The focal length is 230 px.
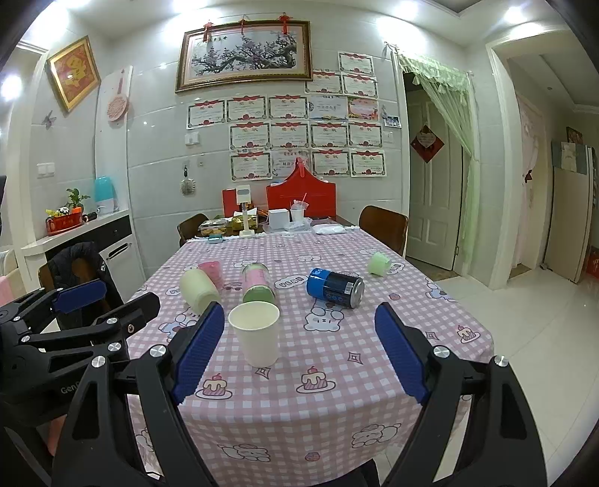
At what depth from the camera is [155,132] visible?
127.2cm

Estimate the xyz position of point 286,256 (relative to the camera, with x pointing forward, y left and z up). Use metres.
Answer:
(0.781, 0.042, -0.042)

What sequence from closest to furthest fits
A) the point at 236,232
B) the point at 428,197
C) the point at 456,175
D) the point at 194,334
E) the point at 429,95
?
the point at 194,334 → the point at 236,232 → the point at 429,95 → the point at 456,175 → the point at 428,197

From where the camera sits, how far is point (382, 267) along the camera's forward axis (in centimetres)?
57.1

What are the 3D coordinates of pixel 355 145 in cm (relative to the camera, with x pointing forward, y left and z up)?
(149.3, -40.5, 69.7)

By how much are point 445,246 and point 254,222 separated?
2.070 meters

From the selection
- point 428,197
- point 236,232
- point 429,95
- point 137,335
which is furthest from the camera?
point 428,197

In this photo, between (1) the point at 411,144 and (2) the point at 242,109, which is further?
(1) the point at 411,144

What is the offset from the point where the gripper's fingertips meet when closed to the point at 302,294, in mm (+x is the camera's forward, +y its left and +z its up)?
(401, -8, -81)

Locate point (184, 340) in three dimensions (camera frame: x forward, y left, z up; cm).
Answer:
(8.1, 4.7, -4.0)

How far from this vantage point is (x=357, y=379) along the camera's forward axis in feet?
0.921

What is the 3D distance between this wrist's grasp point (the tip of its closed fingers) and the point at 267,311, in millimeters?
224

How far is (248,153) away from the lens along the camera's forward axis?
4.664ft

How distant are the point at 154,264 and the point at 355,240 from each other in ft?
4.899

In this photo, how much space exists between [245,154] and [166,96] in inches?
30.84

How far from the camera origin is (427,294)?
48.0cm

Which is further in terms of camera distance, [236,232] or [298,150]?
[298,150]

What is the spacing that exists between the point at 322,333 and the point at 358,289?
4.54 inches

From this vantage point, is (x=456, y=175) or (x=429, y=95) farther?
(x=456, y=175)

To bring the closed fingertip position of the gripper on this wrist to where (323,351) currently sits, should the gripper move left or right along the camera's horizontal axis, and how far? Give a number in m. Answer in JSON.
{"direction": "right", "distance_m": 0.039}

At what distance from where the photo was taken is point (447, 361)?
6.6 cm

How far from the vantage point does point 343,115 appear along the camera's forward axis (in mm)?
1419

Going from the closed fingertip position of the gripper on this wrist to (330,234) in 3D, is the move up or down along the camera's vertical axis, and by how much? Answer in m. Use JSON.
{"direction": "up", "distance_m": 0.079}

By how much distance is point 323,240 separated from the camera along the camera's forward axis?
93.3 cm

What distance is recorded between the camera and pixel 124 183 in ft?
4.325

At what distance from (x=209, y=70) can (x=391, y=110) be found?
136.3 centimetres

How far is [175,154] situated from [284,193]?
32.60 inches
